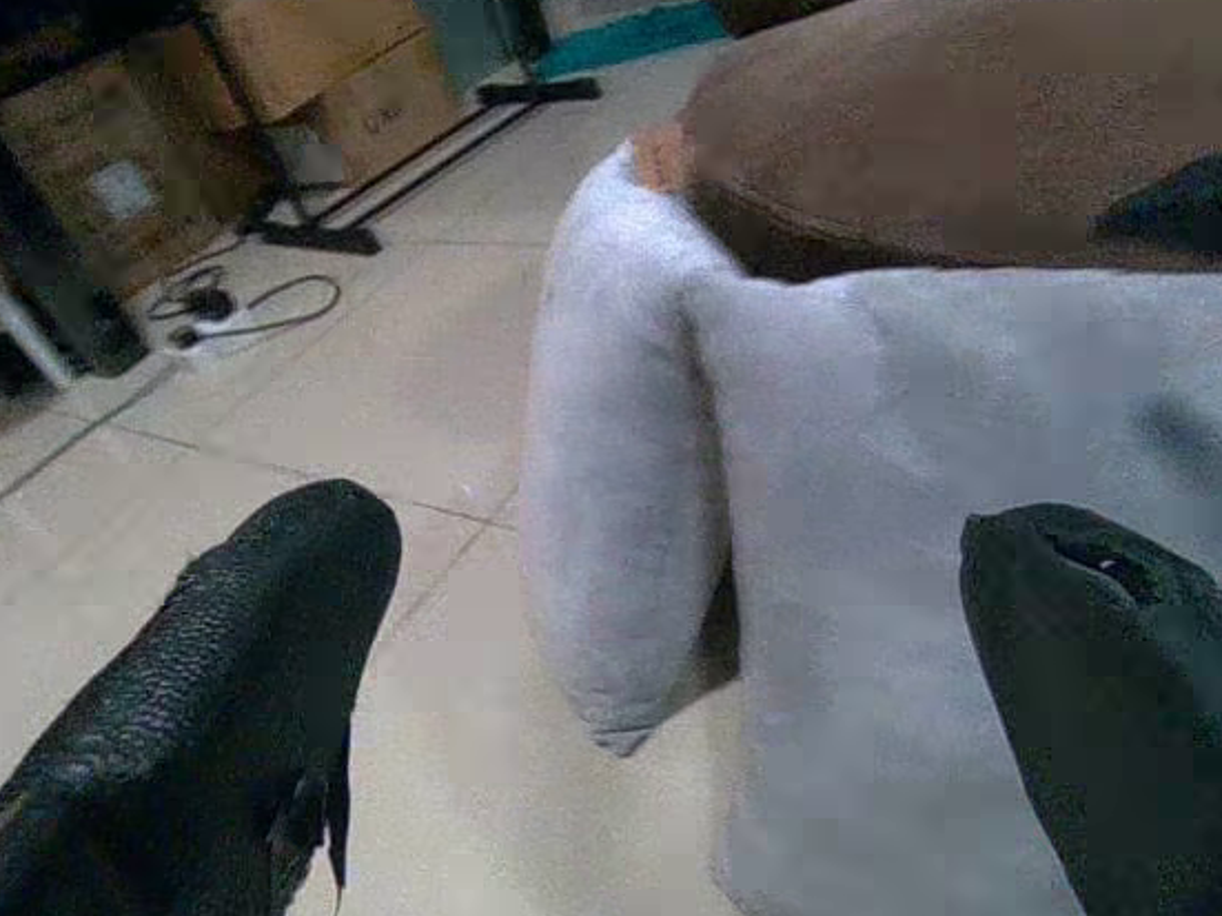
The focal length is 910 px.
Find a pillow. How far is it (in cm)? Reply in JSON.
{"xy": [622, 486], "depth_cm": 59.0}
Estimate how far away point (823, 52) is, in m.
0.569
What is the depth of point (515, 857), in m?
0.662
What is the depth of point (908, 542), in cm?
38.4
